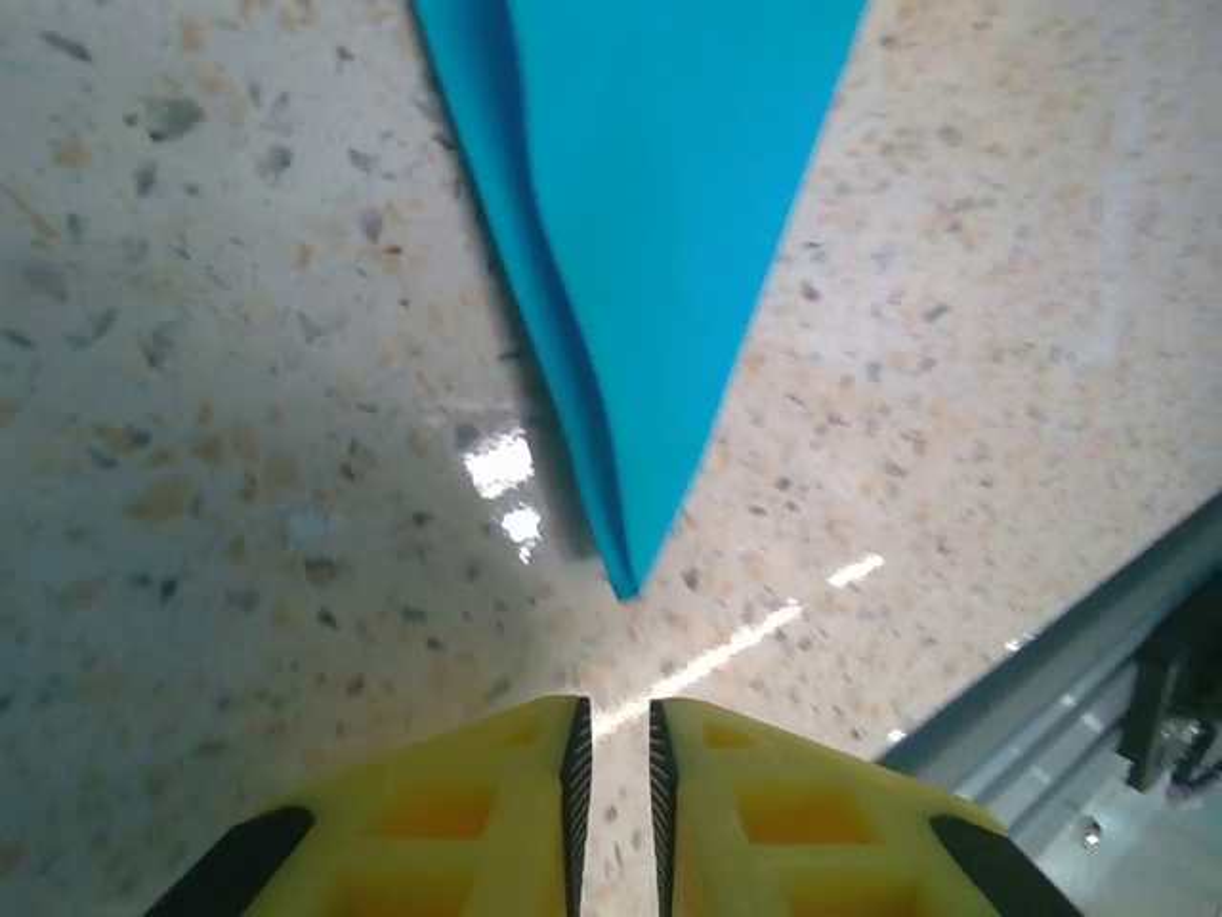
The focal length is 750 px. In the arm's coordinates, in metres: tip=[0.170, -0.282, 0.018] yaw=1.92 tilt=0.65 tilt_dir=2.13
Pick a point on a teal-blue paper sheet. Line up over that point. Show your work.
Teal-blue paper sheet: pixel (638, 134)
Spot straight below the gripper: (563, 677)
Offset right in the image ≈ 0.012 m
Offset up in the image ≈ 0.070 m
Image right, in the arm's axes = (cos(yaw), sin(yaw)) = (cos(1.92), sin(1.92)) = (-0.342, 0.940)
Image up, in the arm's axes = (-sin(yaw), cos(yaw)) = (-0.940, -0.342)
Move = offset right * image right + offset up * image up = 0.012 * (-0.342, 0.940) + 0.070 * (-0.940, -0.342) = (-0.070, -0.013) m
Goal = tip + move = (0.170, -0.282) + (-0.070, -0.013) = (0.100, -0.295) m
Distance to move = sqrt((-0.070)^2 + (-0.013)^2) = 0.071 m
Lined up before moving (within 0.02 m)? 0.071 >= 0.02, so no
